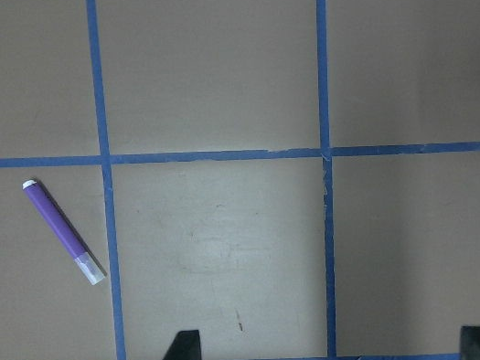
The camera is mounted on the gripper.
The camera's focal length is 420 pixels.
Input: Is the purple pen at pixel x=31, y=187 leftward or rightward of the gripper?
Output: left
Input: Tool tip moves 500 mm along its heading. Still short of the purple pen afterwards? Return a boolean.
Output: False
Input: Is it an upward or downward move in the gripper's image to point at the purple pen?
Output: up
